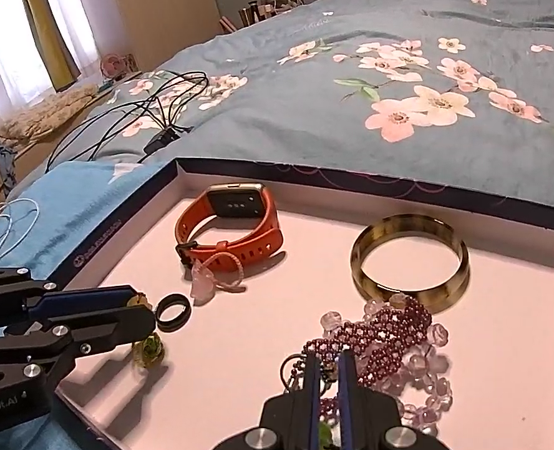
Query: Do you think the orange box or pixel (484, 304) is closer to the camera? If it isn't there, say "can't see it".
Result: can't see it
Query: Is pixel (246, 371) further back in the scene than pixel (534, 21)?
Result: no
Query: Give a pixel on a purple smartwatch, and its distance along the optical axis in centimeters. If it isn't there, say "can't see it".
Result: can't see it
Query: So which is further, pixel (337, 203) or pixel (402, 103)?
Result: pixel (402, 103)
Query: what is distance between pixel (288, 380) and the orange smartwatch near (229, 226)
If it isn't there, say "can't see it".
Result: 12.5 centimetres
